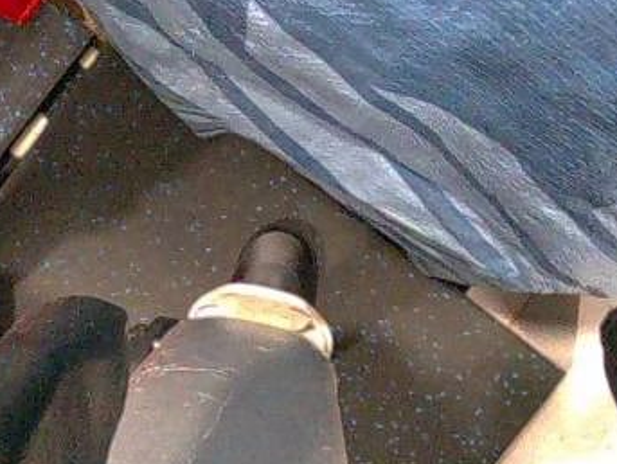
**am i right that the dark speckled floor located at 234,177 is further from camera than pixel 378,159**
Yes

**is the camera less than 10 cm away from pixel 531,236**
No

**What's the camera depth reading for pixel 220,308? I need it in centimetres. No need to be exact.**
Roughly 28 cm.

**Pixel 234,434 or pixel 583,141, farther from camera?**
Pixel 583,141 is deeper.

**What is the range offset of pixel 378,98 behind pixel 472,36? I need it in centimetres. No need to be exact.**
Roughly 6 cm farther from the camera.

